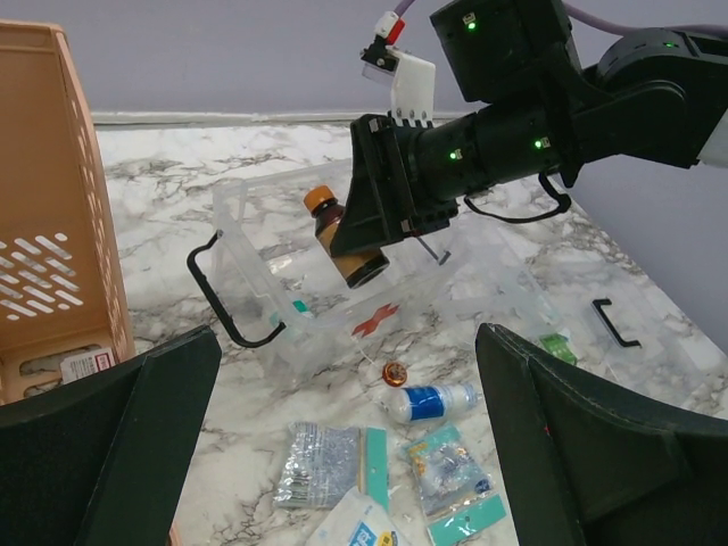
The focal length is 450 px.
### Suppose a check flags an error unless the black handle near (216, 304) sits right of the gripper from the camera's view. Would the check pass?
no

### If the gripper's shell got scuffed by the black handle, which side, right or left in the camera's view, would the scuff most likely be on?
left

